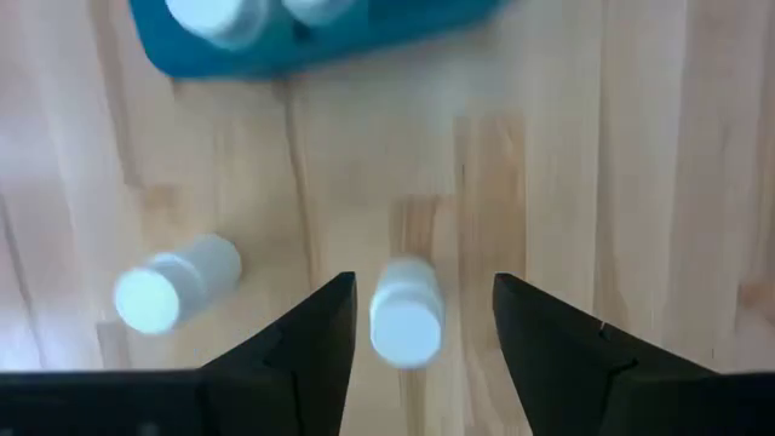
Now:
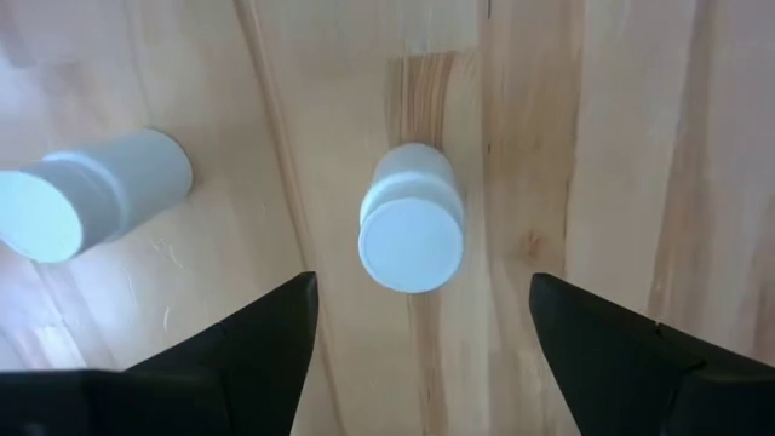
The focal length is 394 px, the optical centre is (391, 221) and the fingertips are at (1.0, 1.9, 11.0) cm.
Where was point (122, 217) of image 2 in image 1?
[199, 299]
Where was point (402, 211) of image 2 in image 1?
[400, 310]
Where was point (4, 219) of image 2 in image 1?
[125, 302]
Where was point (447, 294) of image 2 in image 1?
[431, 376]
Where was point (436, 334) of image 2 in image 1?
[422, 410]
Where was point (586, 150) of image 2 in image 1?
[533, 264]
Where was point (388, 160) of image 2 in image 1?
[391, 270]
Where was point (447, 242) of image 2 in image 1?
[430, 333]
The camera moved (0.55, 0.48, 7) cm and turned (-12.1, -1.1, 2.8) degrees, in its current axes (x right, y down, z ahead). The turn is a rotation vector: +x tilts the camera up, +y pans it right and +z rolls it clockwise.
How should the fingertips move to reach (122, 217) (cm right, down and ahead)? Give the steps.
Same point in image 1: (199, 299)
Lens distortion: small
Without the rotation = (199, 299) rotated by (12.1, 1.1, -2.8) degrees = (214, 223)
Shift in x = 214 - 122 = 92 px
Pixels from centre = 214 - 391 = -177 px
Depth = (focal length * move right - pixels from centre * move ahead) / shift = (394 * 0.55 - (-177) * 7) / 92 = (216.7 - (-1239)) / 92 = 1455.7 / 92 = 15.8 cm
Right of the camera = (x - centre x) * depth / focal length = (122 - 391) * 15.8 / 394 = -10.8 cm
Down from the camera = (y - centre y) * depth / focal length = (217 - 221) * 15.8 / 394 = -0.2 cm
From the fingertips = (right, down, depth) - fingertips = (-10.8, -0.2, 15.8) - (1.0, 1.9, 11.0) = (-11.8, -2.1, 4.8) cm
Between the fingers? no
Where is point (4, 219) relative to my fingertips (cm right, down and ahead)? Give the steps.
Same point in image 1: (125, 302)
Lens distortion: small
Without the rotation = (125, 302) rotated by (12.1, 1.1, -2.8) degrees = (144, 229)
Shift in x = 144 - 4 = 140 px
Pixels from centre = 144 - 391 = -247 px
Depth = (focal length * move right - pixels from centre * move ahead) / shift = (394 * 0.55 - (-247) * 7) / 140 = (216.7 - (-1729)) / 140 = 1945.7 / 140 = 13.9 cm
Right of the camera = (x - centre x) * depth / focal length = (4 - 391) * 13.9 / 394 = -13.7 cm
Down from the camera = (y - centre y) * depth / focal length = (219 - 221) * 13.9 / 394 = -0.1 cm
From the fingertips = (right, down, depth) - fingertips = (-13.7, -0.1, 13.9) - (1.0, 1.9, 11.0) = (-14.7, -2.0, 2.9) cm
Between the fingers? no
